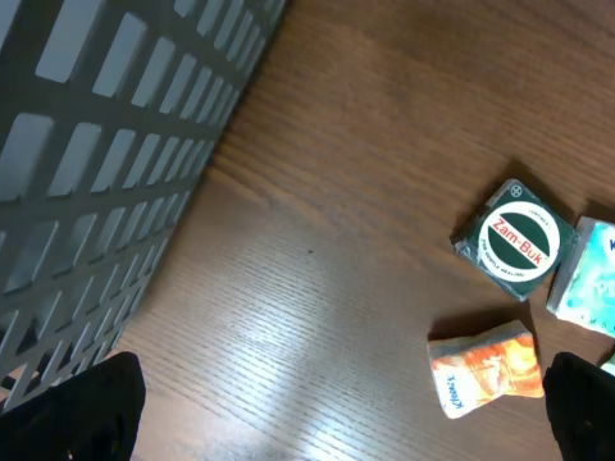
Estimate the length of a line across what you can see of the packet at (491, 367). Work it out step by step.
Real size ≈ 7.3 cm
Edges: (434, 381), (536, 357)
Size in the image = √((536 - 434)² + (381 - 357)²) = 105 px
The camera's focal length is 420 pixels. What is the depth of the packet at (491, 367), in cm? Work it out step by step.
Distance = focal length · real size / size in the image = 420 · 7.3 / 105 = 29.2 cm
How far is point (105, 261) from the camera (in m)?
0.20
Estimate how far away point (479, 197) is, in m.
0.31
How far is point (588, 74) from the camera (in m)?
0.30
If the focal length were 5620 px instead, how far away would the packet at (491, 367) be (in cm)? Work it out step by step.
Distance = focal length · real size / size in the image = 5620 · 7.3 / 105 = 390.7 cm
